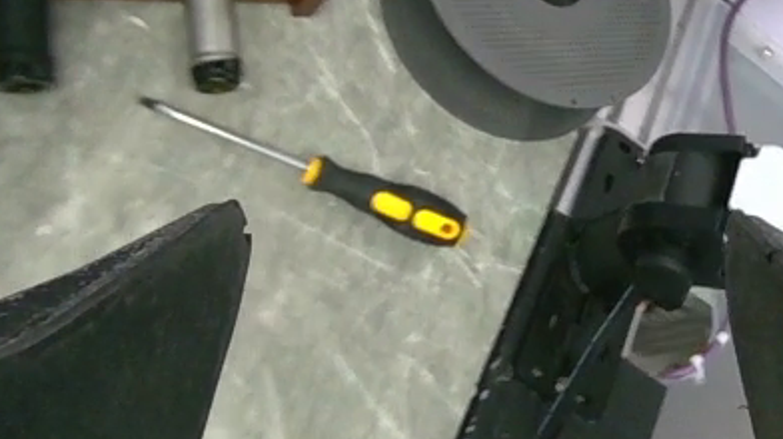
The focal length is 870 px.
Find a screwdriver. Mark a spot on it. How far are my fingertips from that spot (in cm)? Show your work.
Where the fingertips would meet: pixel (483, 228), depth ≈ 14.9 cm
Screwdriver: pixel (400, 206), depth ≈ 50.9 cm
Forward = object depth − fingertip depth = 50.9 − 14.9 = 36.0 cm
Right of the fingertips ≈ -6.4 cm
Down from the fingertips ≈ 2.9 cm
Distance = √(forward² + right² + down²) = √(36.0² + (-6.4)² + 2.9²) = 36.7 cm
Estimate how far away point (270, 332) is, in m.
0.472
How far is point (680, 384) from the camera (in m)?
0.597
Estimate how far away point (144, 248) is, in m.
0.118
